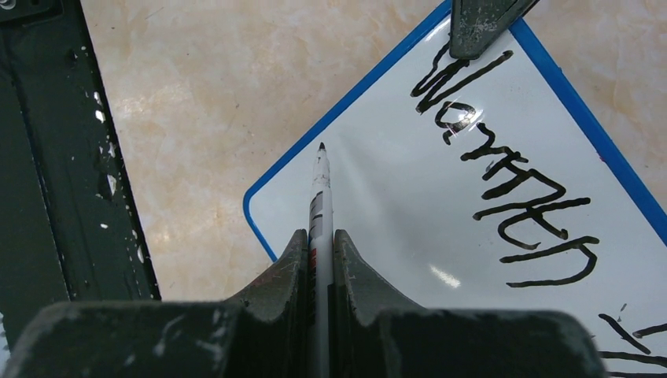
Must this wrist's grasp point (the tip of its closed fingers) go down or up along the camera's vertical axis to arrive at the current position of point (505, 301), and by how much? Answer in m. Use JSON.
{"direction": "down", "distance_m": 0.035}

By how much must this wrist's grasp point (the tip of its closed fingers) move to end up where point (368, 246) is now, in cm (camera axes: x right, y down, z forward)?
(2.4, 1.2, 5.2)

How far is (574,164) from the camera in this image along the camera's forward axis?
0.137 metres

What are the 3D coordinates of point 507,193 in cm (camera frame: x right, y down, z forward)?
(8.0, 0.1, 15.5)

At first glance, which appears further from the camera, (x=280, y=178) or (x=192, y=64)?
(x=192, y=64)

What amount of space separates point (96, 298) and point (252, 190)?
166 mm

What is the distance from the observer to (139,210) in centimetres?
28.8

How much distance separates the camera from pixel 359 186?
0.195 meters

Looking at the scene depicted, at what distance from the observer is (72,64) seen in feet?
0.959

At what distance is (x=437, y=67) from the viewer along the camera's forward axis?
153 mm

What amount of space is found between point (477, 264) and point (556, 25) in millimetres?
287

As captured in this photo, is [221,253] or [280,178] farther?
[221,253]

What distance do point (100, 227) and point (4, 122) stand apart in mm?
117

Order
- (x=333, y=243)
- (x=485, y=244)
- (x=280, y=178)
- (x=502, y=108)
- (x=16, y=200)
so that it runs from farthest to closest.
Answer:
(x=16, y=200), (x=280, y=178), (x=485, y=244), (x=502, y=108), (x=333, y=243)

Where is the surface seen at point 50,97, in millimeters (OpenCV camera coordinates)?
(-243, -81, 288)

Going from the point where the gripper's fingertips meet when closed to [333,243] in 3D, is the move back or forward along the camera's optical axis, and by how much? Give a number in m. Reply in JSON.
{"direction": "back", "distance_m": 0.028}

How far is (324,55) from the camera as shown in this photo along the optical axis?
30.9 cm

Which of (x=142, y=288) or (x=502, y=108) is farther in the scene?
(x=142, y=288)

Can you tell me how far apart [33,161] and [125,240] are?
0.099 m

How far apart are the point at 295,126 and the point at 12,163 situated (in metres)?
0.236

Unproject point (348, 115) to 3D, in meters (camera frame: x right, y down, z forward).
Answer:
(0.008, -0.042, 0.186)

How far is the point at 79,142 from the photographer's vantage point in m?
0.287

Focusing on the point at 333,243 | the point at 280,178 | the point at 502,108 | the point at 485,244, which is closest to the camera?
the point at 333,243

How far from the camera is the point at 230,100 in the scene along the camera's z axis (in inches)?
11.81

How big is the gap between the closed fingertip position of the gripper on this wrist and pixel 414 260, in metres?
0.067

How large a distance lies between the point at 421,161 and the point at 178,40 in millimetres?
254

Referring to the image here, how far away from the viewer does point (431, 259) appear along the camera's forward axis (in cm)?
18.6
